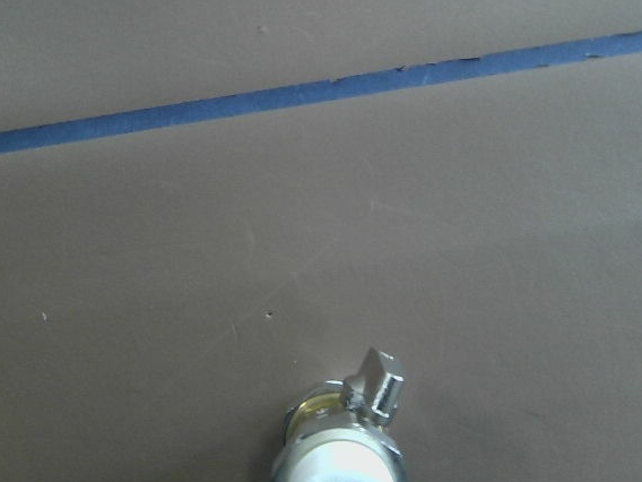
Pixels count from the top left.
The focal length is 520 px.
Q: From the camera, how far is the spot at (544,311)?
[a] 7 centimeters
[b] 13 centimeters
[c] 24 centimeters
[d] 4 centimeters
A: c
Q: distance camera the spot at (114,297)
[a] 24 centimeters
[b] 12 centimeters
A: a
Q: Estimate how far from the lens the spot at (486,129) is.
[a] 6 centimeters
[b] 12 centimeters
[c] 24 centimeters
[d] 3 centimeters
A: c
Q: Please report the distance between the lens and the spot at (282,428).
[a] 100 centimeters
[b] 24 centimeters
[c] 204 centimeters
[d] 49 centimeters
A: b
